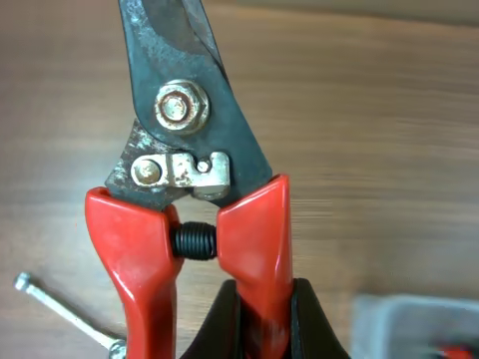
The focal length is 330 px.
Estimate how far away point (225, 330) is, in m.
0.06
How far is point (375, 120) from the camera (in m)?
0.38
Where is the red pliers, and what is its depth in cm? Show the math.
Location: (192, 155)
Edge pixels: (88, 226), (270, 166)
Size in pixels = √((270 − 88)² + (226 − 166)²) = 192 px
Actual size ≈ 4.6 cm
Depth = focal length × actual size / size in pixels = 330 × 4.6 / 192 = 7.9 cm
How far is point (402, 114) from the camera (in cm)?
37.9
